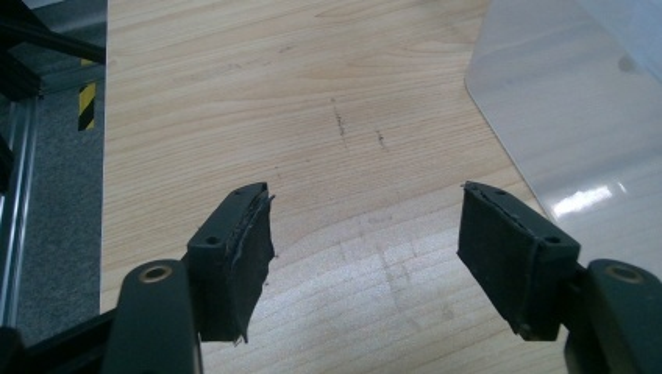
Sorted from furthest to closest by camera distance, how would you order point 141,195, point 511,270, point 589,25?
point 141,195, point 589,25, point 511,270

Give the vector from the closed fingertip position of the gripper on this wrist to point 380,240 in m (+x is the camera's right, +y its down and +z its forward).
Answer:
(0.016, 0.021, 0.063)

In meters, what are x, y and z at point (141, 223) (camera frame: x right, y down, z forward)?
(-0.109, 0.022, 0.193)

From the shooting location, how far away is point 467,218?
0.098 m

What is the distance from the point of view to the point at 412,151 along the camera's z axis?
197mm

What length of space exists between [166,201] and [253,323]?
0.291 feet

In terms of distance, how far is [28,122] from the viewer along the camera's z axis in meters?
1.039

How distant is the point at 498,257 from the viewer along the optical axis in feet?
0.271

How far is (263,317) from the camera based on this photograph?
0.165m

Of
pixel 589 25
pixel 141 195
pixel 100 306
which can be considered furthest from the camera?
pixel 141 195

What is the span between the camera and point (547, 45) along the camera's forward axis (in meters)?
0.138

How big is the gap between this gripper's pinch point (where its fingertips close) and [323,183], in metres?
0.082

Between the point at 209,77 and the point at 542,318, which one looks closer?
the point at 542,318

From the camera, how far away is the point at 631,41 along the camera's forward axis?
10.3cm

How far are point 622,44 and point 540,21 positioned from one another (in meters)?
0.039

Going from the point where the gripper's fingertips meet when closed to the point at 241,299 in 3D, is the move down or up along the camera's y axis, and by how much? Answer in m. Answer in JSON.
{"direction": "down", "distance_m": 0.018}

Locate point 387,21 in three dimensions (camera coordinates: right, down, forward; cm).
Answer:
(4.1, -12.0, 24.5)

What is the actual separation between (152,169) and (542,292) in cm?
21.0

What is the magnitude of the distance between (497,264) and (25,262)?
44.69 inches

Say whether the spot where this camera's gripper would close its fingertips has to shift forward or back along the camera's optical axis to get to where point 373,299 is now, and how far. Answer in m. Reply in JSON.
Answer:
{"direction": "forward", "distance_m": 0.050}

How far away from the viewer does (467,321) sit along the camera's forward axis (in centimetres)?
15.6

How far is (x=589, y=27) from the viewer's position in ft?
0.384

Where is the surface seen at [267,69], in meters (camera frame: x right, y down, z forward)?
(-0.044, -0.081, 0.235)

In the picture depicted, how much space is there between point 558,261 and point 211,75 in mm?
233

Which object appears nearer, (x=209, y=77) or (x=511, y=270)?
(x=511, y=270)

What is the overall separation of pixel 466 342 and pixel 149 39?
0.293m

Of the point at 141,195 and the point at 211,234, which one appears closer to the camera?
the point at 211,234
